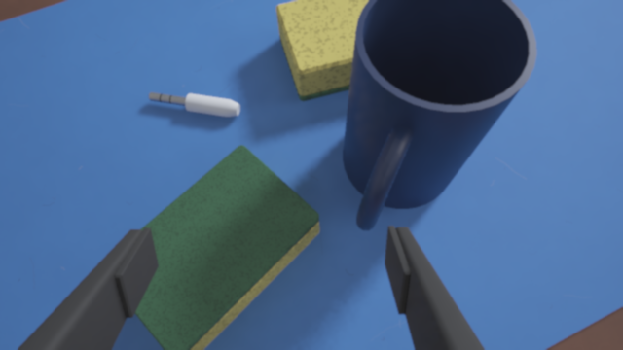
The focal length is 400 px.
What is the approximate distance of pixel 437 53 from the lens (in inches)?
8.96

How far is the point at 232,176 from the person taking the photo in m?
0.237

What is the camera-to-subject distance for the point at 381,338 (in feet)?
0.750

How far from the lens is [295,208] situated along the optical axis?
22.8 centimetres

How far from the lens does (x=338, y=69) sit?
0.891 ft

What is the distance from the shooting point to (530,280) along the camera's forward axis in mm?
240

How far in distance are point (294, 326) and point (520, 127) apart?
20.4 centimetres

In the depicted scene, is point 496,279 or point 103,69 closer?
point 496,279

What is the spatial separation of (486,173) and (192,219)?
0.191 meters

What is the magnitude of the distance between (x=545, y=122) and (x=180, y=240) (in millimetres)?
256

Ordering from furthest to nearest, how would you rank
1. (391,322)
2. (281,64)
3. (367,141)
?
(281,64), (391,322), (367,141)

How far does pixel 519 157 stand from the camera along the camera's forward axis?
27.3 cm

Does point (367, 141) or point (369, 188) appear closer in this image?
point (369, 188)

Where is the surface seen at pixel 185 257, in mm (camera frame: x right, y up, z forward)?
(-68, -45, 218)

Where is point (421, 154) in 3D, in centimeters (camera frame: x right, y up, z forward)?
(5.2, 1.0, 18.9)

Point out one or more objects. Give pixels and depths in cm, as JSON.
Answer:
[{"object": "plug", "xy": [200, 103], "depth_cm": 28.3}, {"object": "sponge", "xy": [221, 249], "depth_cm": 21.9}, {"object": "mug", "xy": [431, 70], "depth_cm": 24.1}]

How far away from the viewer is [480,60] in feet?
0.687

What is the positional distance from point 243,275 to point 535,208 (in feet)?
0.617
